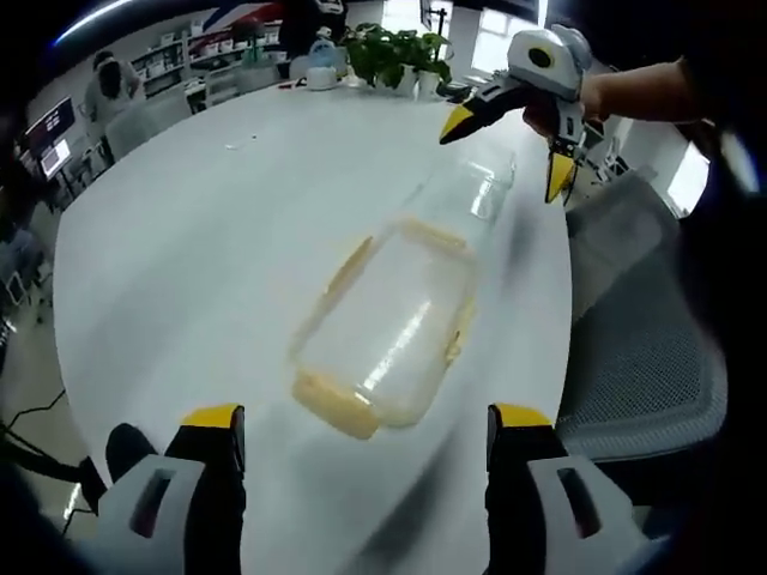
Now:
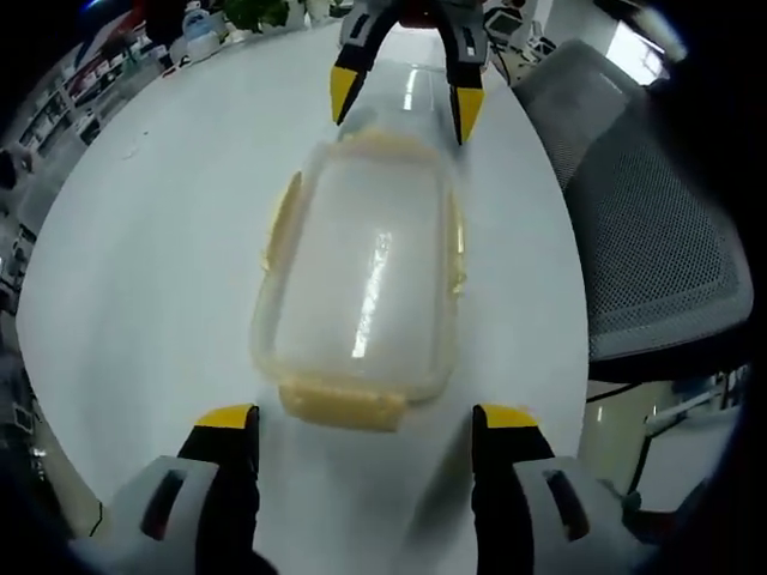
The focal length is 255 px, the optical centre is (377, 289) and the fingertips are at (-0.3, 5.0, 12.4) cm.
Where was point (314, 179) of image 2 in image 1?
[381, 242]
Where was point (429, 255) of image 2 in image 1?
[442, 329]
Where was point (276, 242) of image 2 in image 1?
[339, 278]
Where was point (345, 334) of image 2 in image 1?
[361, 360]
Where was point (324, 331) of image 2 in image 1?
[347, 355]
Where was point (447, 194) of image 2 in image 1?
[470, 290]
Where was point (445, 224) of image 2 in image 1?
[460, 311]
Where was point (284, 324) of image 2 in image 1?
[319, 335]
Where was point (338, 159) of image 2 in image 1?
[404, 235]
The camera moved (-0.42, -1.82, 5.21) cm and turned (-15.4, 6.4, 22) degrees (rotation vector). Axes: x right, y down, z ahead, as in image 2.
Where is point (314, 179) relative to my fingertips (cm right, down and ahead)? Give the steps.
In image 1: (381, 242)
Lens distortion: small
With the camera's turn undone = (381, 242) rotated by (15.4, -6.4, -22) degrees = (318, 174)
Disparity in y = 174 - 179 = -5 px, too small to triangulate
Depth: about 17.6 cm
Right of the camera: about -4.7 cm
Down from the camera: about -8.4 cm
From the fingertips = (right, down, depth) - fingertips = (-4.7, -8.4, 17.6) - (-0.3, 5.0, 12.4) = (-4.4, -13.4, 5.2) cm
Between the fingers? no
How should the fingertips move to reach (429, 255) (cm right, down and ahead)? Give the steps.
In image 1: (442, 329)
Lens distortion: too large to triangulate
Depth: about 15.6 cm
Right of the camera = (x - centre x) * depth / focal length = (429 - 377) * 15.6 / 255 = 3.2 cm
Down from the camera = (y - centre y) * depth / focal length = (255 - 289) * 15.6 / 255 = -2.1 cm
From the fingertips = (right, down, depth) - fingertips = (3.2, -2.1, 15.6) - (-0.3, 5.0, 12.4) = (3.5, -7.1, 3.2) cm
Between the fingers? no
